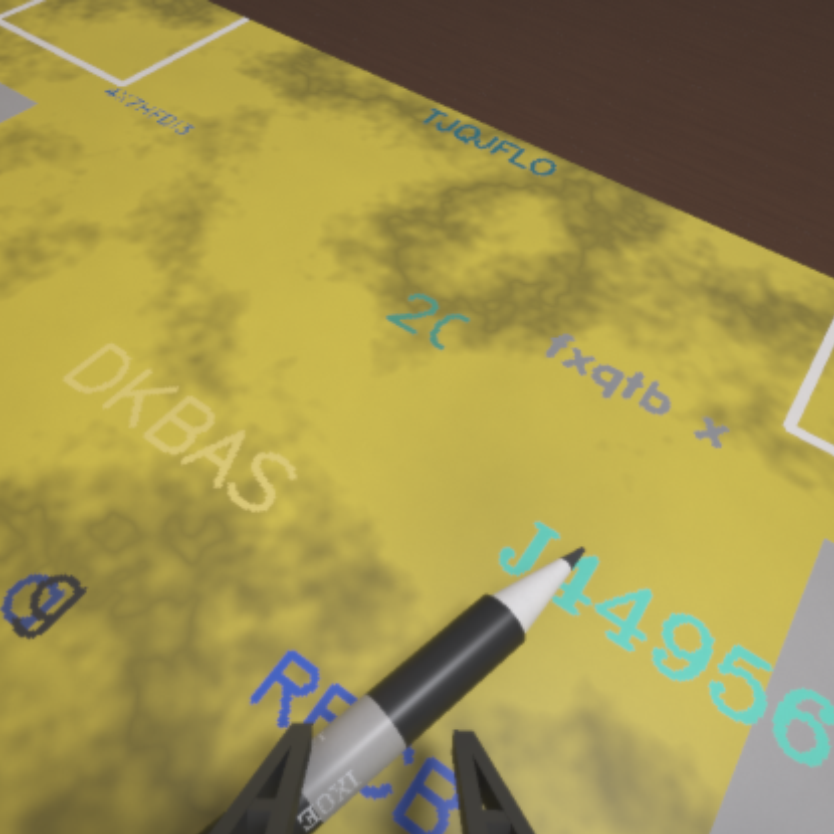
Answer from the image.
Moving forward 9.6 centimeters along where it's aimed, does the hand stay short of the point at (183, 151)?
Answer:
Yes.
Moving forward 7.4 centimeters along where it's aimed, does the hand stay short of the point at (591, 609)?
Answer:
No.
Please tell me the depth of the marker as seen from the camera.
Answer:
12.3 centimeters.
Based on this wrist cam shot, is the point at (183, 151) left of where the TCP is now?
Answer:
Yes.
Up or down relative to the camera picture to get the arm pointing at the point at (183, 151)?
Answer:
Up.
